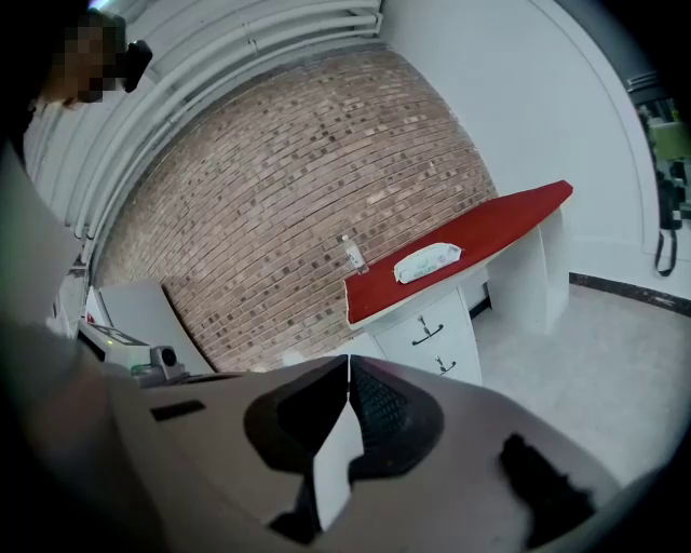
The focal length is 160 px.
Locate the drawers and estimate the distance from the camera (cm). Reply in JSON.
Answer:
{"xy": [429, 329], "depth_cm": 47.5}

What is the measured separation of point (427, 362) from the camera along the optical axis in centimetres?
49.7

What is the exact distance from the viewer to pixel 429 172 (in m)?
0.926

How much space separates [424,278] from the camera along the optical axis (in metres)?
0.414

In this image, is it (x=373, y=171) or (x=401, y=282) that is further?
(x=373, y=171)

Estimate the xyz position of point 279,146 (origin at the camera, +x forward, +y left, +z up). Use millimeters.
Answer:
(834, 447, 824)

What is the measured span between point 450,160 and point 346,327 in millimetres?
1405

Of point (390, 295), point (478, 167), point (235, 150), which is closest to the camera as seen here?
point (390, 295)

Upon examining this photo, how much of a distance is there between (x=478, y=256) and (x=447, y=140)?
114.5 cm

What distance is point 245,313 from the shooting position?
3.235 feet

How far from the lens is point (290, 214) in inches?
35.93

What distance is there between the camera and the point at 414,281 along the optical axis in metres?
0.432

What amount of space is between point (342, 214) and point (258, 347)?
1079mm

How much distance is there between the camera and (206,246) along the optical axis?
89.4 centimetres

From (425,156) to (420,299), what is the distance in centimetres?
104.5

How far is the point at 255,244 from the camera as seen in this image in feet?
3.031

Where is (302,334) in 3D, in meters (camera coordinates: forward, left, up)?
(1.035, 0.310, -0.397)

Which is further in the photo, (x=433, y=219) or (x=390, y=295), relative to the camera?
(x=433, y=219)
